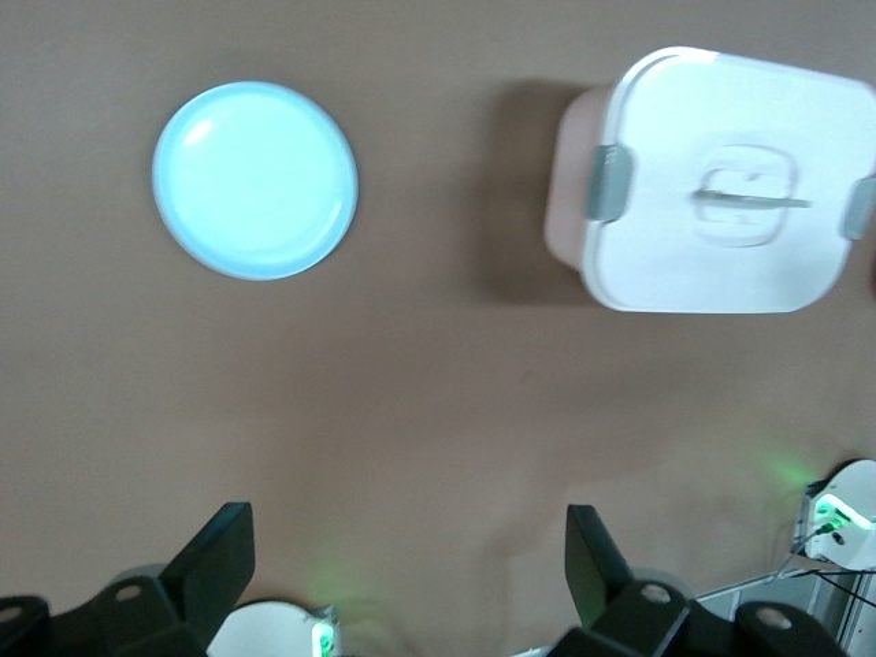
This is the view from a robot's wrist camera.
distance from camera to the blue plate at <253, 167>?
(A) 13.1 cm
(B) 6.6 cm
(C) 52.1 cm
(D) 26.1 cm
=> C
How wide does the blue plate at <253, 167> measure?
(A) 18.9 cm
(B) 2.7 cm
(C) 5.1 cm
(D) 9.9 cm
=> A
